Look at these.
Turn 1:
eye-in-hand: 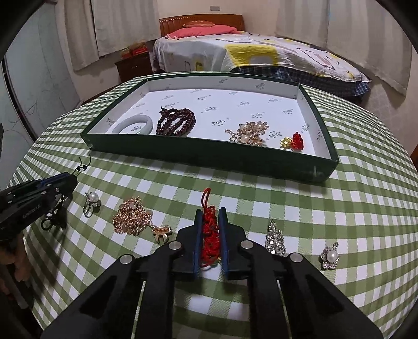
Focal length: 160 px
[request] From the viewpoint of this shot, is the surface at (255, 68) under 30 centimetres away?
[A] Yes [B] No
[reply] [B]
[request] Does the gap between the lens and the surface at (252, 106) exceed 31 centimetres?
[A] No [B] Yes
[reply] [A]
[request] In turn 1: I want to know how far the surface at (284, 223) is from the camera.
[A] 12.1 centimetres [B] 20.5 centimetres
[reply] [A]
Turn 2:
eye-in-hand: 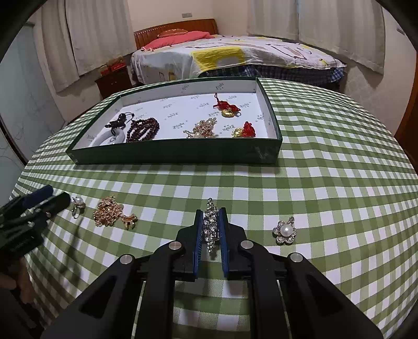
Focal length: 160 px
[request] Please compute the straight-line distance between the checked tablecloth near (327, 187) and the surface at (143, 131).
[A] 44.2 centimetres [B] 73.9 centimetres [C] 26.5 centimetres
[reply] [C]
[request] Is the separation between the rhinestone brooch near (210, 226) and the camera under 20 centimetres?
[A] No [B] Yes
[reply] [B]
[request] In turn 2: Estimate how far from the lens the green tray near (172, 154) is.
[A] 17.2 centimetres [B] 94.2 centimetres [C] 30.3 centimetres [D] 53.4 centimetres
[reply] [A]
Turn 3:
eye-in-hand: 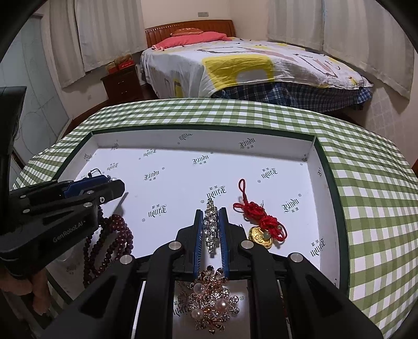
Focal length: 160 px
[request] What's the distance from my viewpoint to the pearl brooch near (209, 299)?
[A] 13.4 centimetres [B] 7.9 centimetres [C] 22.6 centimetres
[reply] [B]
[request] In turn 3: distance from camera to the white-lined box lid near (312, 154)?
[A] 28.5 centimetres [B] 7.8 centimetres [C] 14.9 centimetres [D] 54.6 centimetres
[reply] [C]
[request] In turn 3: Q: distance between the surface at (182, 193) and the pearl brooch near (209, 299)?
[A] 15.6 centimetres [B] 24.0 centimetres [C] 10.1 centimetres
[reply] [C]
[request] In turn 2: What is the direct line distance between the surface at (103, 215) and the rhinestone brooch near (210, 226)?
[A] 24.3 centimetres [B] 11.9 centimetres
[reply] [B]
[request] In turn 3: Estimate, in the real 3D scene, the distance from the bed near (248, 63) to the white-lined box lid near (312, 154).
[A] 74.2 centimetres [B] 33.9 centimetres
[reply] [B]
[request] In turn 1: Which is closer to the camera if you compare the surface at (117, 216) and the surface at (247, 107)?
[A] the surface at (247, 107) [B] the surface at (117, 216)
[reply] [B]
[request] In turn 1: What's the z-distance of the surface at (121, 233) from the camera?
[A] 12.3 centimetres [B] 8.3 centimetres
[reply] [A]
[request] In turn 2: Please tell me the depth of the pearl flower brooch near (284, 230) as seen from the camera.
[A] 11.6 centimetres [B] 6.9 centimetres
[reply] [A]
